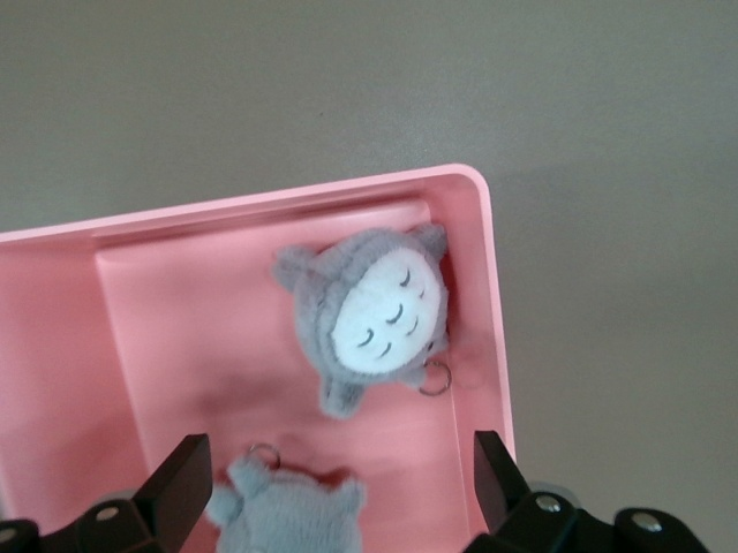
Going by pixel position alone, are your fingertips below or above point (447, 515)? The fingertips appear above point (447, 515) in the shot.
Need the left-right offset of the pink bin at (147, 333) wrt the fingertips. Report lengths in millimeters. Maybe 137 millimeters left.
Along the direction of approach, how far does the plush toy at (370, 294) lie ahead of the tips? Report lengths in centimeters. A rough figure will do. Approx. 7 centimeters.
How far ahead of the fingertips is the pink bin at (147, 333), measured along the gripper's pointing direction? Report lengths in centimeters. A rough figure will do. 13 centimeters or so.
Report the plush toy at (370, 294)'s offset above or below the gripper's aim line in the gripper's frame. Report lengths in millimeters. Go 44 millimeters up.
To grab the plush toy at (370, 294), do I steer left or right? Should be right.
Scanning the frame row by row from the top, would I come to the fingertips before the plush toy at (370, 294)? No.
